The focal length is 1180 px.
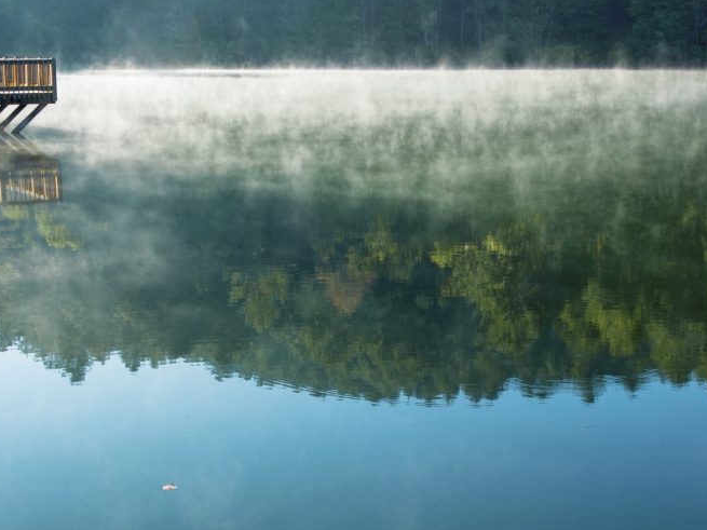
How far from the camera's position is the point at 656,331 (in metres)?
11.7

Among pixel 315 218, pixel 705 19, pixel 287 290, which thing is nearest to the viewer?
pixel 287 290

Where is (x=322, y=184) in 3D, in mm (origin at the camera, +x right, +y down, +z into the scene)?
(-591, -1569, 23015)

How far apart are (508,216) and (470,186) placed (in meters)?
3.56

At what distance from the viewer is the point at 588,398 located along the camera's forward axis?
9.73 m

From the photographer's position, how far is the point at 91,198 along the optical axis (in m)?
21.5

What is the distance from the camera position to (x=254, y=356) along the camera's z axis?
11.2m

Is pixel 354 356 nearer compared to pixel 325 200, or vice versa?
pixel 354 356

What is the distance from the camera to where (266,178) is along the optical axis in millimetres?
23938

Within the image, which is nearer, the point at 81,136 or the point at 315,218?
the point at 315,218

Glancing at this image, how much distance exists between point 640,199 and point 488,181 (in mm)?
3538

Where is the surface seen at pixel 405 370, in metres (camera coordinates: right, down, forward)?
(0.47, 0.96, 10.70)

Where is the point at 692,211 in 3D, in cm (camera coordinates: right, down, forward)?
(558, -89, 1907)

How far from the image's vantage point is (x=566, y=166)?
25.0m

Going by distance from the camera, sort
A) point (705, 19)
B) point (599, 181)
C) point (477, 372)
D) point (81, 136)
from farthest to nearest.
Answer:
point (705, 19), point (81, 136), point (599, 181), point (477, 372)

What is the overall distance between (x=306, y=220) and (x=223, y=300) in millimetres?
5552

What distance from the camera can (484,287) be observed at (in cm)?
1383

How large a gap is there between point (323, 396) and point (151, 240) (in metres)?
7.90

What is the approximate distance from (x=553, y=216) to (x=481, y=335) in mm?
7484

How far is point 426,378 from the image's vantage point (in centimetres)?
1045

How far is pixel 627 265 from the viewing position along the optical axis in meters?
14.9

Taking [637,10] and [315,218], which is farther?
[637,10]

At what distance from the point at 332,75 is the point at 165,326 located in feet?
225
